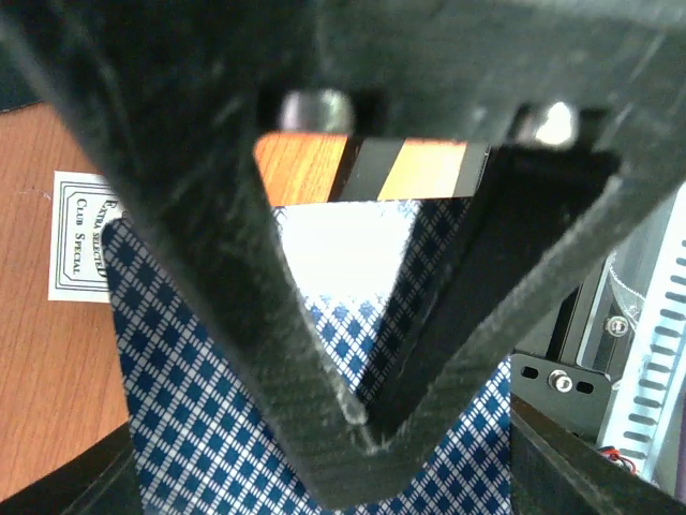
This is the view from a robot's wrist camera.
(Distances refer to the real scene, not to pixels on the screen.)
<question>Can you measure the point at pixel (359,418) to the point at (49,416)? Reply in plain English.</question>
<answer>About 238 mm, straight-line.</answer>
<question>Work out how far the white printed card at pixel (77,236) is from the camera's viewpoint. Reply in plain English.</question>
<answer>Maybe 207 mm.</answer>
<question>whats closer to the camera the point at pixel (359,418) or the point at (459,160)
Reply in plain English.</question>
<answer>The point at pixel (359,418), I think.</answer>
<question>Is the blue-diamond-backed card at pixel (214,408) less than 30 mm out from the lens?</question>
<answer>no</answer>
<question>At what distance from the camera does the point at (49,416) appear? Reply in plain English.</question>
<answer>228 mm, roughly.</answer>
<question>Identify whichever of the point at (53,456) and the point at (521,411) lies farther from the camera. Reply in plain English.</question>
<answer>The point at (53,456) is more distant.</answer>
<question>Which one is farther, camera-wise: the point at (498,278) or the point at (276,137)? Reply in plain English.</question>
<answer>I think the point at (276,137).</answer>
